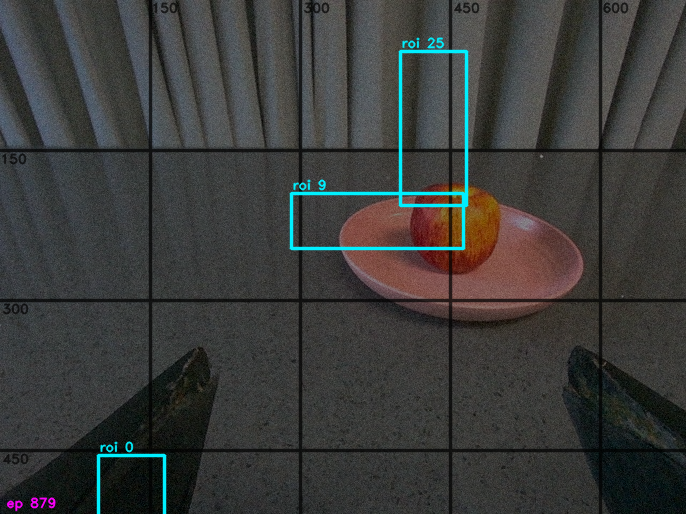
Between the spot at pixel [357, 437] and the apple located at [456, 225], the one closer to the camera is the spot at pixel [357, 437].
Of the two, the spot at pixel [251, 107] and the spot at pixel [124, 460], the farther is the spot at pixel [251, 107].
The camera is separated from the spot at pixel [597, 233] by 17.1 inches.
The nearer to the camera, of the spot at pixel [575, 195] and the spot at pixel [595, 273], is the spot at pixel [595, 273].
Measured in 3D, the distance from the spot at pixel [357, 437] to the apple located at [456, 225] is 6.8 inches.
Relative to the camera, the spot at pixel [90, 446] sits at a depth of 2.7 inches.
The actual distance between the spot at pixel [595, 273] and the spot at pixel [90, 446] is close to 15.5 inches.
